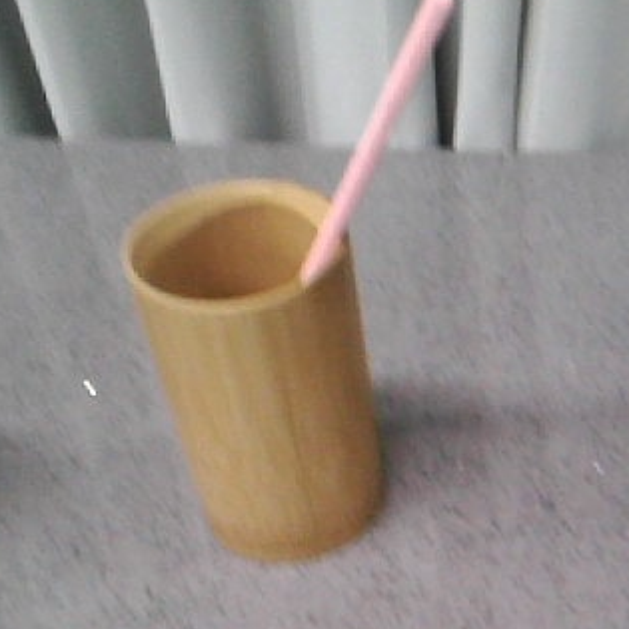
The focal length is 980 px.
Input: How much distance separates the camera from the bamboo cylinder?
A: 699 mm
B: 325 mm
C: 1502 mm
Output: B
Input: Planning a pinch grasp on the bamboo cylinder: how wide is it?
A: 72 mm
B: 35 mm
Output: A
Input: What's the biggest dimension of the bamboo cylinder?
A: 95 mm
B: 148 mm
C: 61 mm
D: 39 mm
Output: B
